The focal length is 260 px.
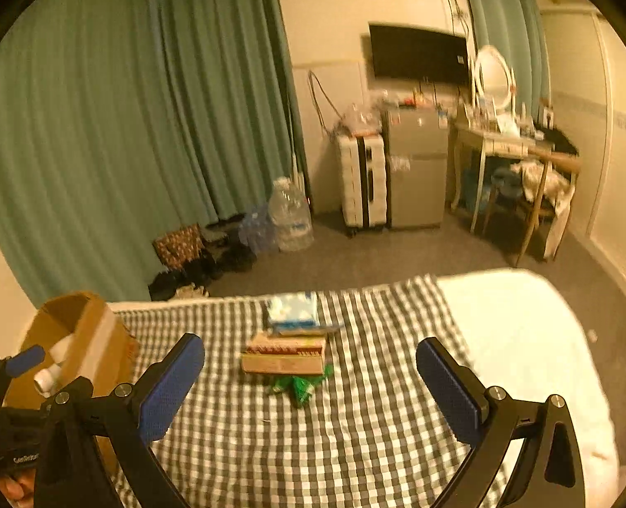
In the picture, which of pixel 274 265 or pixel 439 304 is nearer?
pixel 439 304

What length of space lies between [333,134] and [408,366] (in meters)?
1.587

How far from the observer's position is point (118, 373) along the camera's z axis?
28.8 centimetres

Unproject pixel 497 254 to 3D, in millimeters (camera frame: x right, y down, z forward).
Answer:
(1104, -8, 1242)

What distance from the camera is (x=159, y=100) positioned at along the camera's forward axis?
1.272 meters

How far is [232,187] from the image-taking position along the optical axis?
74.20 inches

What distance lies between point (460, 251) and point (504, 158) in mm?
681

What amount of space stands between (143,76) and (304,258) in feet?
5.321

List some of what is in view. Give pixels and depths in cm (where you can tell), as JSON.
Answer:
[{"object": "green wrapper", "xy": [301, 387], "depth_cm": 28.2}, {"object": "checked cloth", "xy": [312, 432], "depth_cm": 24.5}, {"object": "blue tissue pack", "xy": [293, 310], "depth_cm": 37.5}, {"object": "cardboard box", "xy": [84, 337]}, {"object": "brown medicine box", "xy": [285, 356], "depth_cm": 28.1}, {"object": "white bed", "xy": [527, 337]}]

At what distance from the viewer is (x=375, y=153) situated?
1295mm

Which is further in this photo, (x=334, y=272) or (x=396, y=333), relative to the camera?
(x=334, y=272)

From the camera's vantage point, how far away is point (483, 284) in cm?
37.5

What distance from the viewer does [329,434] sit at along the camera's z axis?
9.52 inches

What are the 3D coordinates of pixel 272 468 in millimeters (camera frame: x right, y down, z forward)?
(-45, 241, 210)

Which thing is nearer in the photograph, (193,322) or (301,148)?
(193,322)

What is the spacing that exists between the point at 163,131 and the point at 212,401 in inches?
68.32

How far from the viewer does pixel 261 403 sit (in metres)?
0.284

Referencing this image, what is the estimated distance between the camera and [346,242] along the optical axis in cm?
155.2
